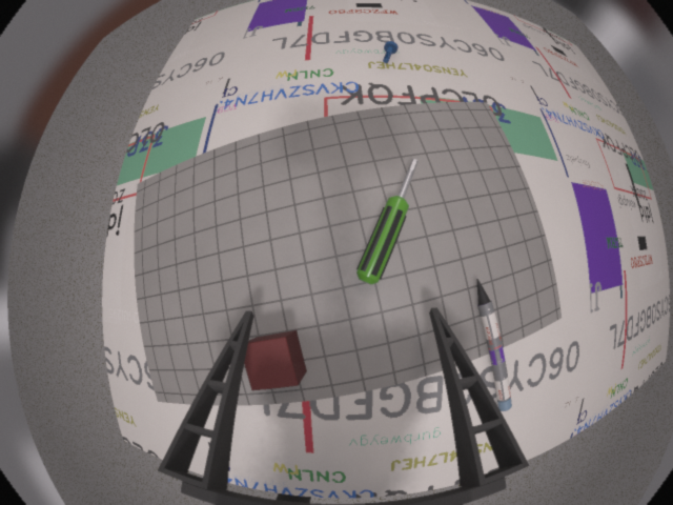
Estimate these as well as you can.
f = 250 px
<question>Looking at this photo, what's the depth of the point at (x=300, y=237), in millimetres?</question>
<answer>In camera coordinates, the point at (x=300, y=237) has a depth of 165 millimeters.</answer>
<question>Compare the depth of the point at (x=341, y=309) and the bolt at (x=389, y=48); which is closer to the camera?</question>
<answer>When the point at (x=341, y=309) and the bolt at (x=389, y=48) are compared by distance to the camera, the closer is the point at (x=341, y=309).</answer>
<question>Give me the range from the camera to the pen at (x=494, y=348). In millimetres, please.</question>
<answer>The camera is separated from the pen at (x=494, y=348) by 134 millimeters.</answer>
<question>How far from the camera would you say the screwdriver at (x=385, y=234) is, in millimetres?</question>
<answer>Seen from the camera, the screwdriver at (x=385, y=234) lies at a depth of 146 millimeters.</answer>
